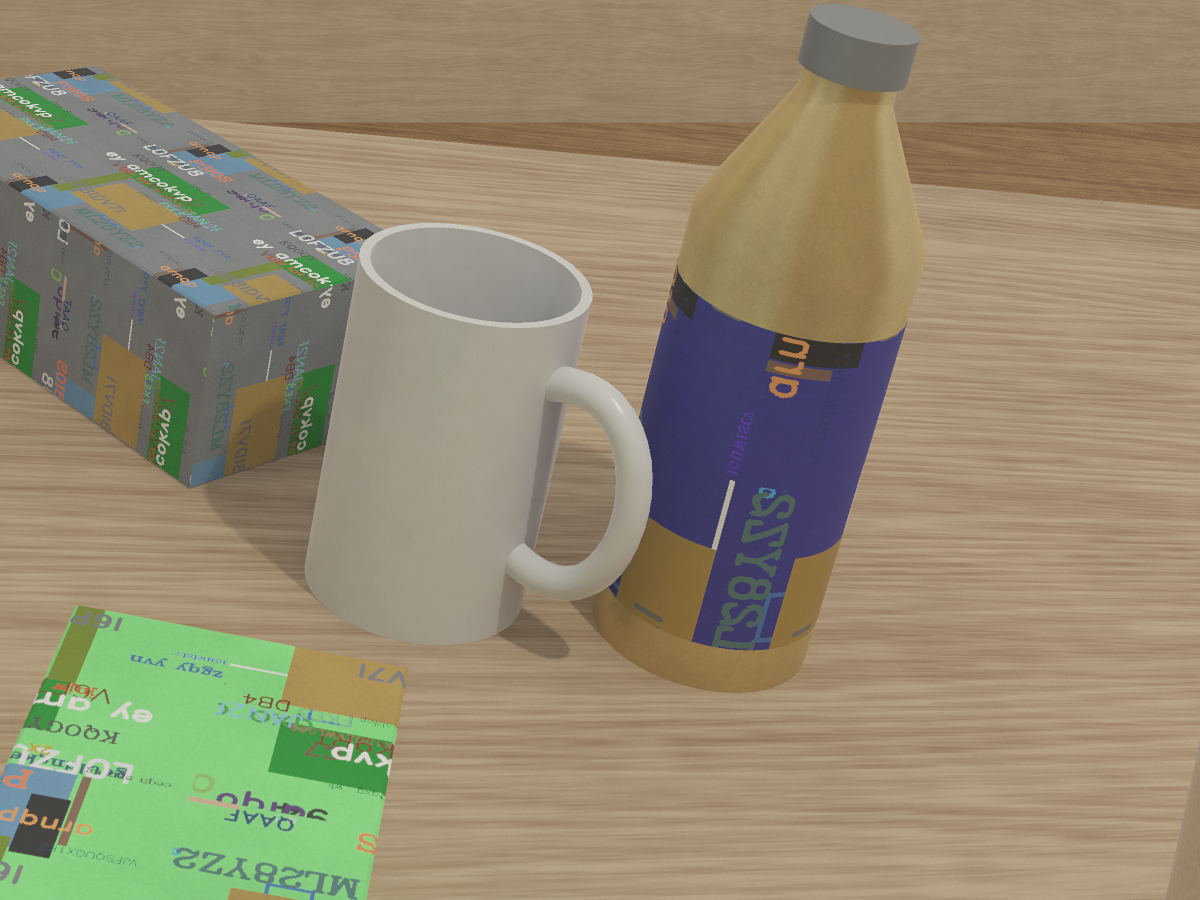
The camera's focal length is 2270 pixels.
How far from the camera would you say the bottle at (x=774, y=369) is?
Answer: 60.9 centimetres
How far from the camera would you say the box at (x=168, y=277) is?
Answer: 68.1 centimetres
Roughly how far is the mug at (x=461, y=438) from the bottle at (x=774, y=369) in the actual scene?
Answer: 8.7 centimetres
I'd like the distance from the camera to the surface at (x=411, y=305).
Answer: 60.2 centimetres
distance from the box at (x=168, y=277) to the surface at (x=724, y=23)?
Answer: 295.8 centimetres
Depth estimate for the mug at (x=461, y=438), please.
Answer: 61.6 centimetres
Quick sanity check: the surface at (x=520, y=283) more than 120 centimetres out from the camera? (Y/N)
Answer: N
If I'm looking through this camera, how far away is the surface at (x=911, y=13)?
Answer: 373.6 centimetres
